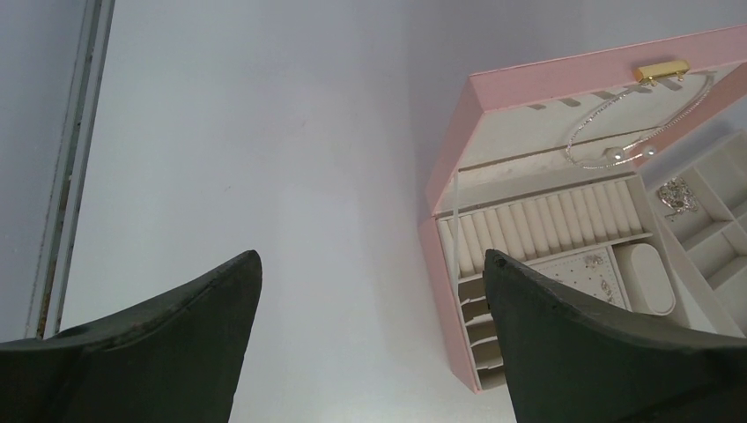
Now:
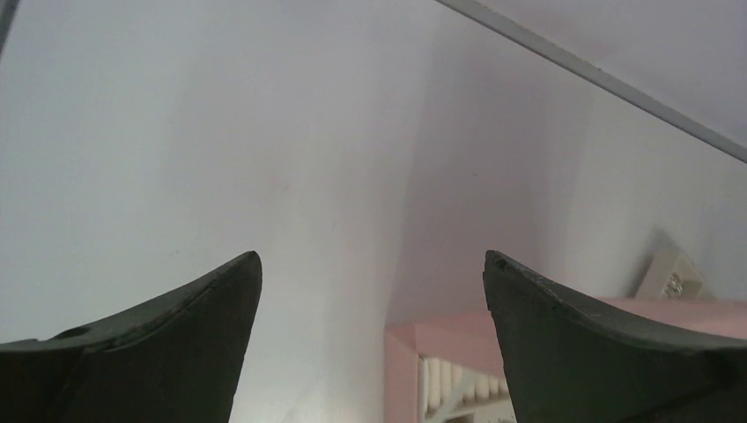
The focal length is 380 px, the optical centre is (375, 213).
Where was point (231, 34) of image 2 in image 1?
[242, 21]
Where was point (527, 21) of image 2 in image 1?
out of view
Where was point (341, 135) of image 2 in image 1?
[341, 72]
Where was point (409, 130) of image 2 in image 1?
[400, 56]
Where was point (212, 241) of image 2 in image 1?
[254, 172]
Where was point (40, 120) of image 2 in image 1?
[128, 109]
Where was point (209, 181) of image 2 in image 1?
[244, 128]
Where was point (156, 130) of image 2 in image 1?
[201, 100]
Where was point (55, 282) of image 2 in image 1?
[150, 218]
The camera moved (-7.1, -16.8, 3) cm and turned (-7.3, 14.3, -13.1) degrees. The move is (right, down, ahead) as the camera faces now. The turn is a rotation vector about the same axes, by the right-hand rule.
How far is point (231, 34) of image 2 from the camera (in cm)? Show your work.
Same point in image 1: (242, 21)
Lens distortion: small
With the camera's turn undone = (242, 21) rotated by (7.3, -14.3, 13.1) degrees = (172, -117)
Parallax in y = -117 - 34 = -151 px
Pixels from centre = -117 - 213 = -330 px
Depth = (focal length · move down - pixels from centre · move ahead) / parallax = (380 · (-16.8) - (-330) · 3) / (-151) = (-6384 - (-990)) / (-151) = -5394 / (-151) = 35.7 cm
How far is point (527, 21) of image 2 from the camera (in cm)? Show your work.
Same point in image 1: out of view, so can't triangulate
Depth ≈ 45.2 cm
